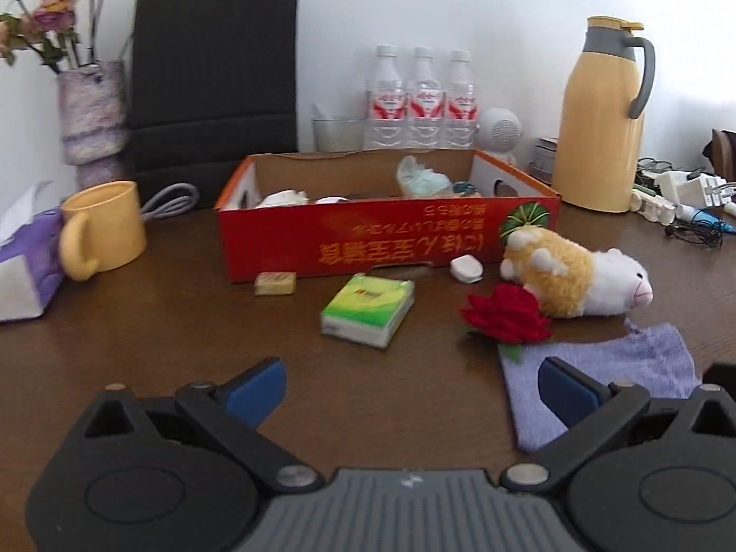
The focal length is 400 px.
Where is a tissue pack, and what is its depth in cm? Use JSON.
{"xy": [369, 308], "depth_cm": 28.1}
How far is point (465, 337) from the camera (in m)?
0.291
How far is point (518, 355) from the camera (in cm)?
26.5
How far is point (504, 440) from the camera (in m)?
0.204
